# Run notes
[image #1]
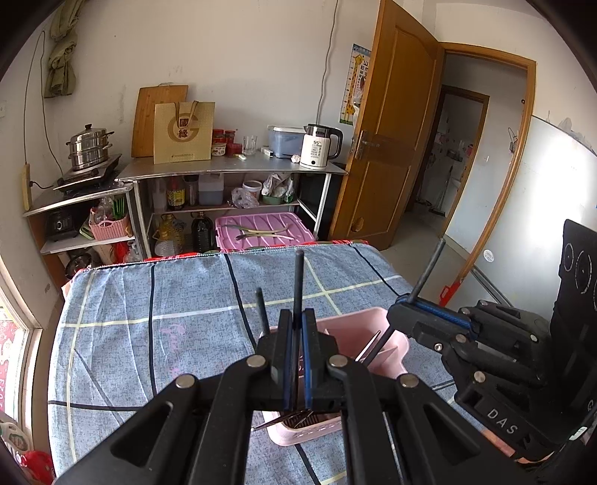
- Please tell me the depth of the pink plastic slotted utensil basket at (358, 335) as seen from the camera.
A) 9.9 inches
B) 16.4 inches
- A
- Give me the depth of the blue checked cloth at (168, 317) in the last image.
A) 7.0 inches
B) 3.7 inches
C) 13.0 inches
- C
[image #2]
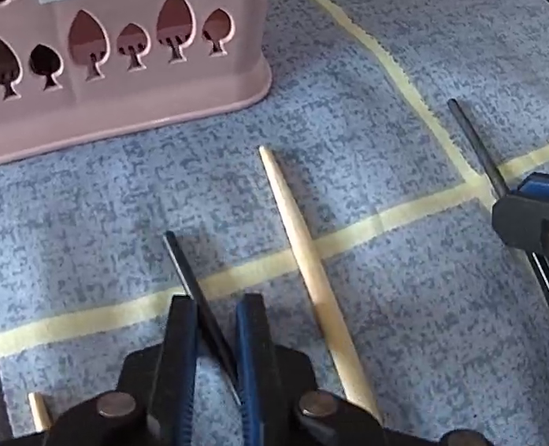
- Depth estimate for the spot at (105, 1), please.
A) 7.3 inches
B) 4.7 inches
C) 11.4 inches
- B
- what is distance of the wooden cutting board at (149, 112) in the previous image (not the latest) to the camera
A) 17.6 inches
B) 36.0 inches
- B
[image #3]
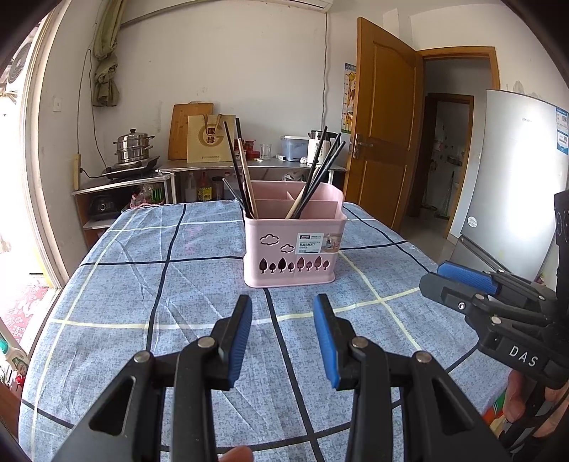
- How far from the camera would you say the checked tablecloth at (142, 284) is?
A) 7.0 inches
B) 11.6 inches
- B
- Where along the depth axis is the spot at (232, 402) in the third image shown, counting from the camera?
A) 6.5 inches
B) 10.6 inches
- A
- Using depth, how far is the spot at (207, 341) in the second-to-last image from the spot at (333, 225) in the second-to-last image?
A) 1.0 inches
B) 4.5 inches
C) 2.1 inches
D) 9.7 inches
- C
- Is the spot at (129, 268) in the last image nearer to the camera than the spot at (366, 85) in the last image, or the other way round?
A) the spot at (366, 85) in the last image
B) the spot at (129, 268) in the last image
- B
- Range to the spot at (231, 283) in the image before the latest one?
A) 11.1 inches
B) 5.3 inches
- B
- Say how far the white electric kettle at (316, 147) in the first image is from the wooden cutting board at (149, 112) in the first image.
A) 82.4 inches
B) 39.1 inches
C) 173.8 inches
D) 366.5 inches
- B
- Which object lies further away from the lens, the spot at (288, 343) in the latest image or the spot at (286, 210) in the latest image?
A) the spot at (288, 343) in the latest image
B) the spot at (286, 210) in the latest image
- B
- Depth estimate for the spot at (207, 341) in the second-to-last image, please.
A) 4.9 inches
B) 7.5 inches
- A
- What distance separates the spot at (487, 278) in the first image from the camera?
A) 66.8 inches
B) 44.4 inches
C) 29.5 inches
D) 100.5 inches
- C
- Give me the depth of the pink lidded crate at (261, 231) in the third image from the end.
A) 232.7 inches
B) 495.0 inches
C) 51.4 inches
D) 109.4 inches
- C
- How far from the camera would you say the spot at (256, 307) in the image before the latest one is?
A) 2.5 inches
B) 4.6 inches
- B
